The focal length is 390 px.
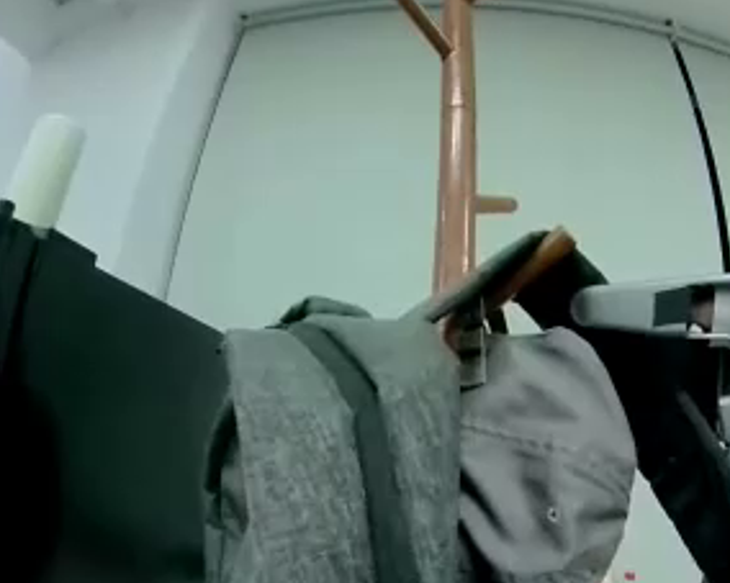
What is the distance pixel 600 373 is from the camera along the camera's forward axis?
191 mm

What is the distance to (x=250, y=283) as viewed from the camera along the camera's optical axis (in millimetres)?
1147

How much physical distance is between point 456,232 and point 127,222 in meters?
1.075

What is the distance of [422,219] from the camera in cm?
112.9

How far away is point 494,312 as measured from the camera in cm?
26.5

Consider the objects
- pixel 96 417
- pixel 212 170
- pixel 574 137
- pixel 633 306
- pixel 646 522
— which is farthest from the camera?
pixel 212 170

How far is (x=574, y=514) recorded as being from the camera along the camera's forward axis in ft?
0.478

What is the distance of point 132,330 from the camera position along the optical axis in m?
0.351

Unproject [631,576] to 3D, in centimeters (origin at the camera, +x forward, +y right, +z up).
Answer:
(68.2, 69.6, -66.5)

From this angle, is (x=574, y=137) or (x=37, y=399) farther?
(x=574, y=137)

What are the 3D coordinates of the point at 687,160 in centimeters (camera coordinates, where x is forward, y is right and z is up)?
(108.8, 101.1, 49.2)

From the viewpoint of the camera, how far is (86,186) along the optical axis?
1.181m

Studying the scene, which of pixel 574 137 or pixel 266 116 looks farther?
pixel 266 116

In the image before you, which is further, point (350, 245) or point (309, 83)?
point (309, 83)

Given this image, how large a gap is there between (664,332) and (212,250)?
1.221 meters

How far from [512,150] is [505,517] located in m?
1.209

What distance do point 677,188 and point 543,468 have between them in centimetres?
131.5

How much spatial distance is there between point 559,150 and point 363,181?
0.591 metres

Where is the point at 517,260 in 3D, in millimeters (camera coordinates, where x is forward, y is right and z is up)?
(254, 99, 23)

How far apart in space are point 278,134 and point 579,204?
3.136ft

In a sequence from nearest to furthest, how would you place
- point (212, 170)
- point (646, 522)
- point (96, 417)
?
1. point (96, 417)
2. point (646, 522)
3. point (212, 170)

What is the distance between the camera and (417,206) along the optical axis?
114.6 cm

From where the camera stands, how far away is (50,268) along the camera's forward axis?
26.0 cm
